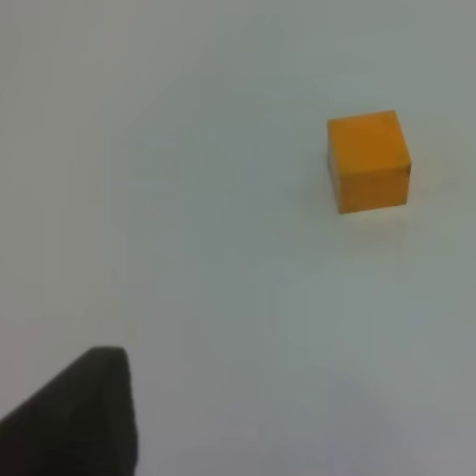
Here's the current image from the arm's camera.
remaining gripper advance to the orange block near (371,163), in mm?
273
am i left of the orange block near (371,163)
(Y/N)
Y
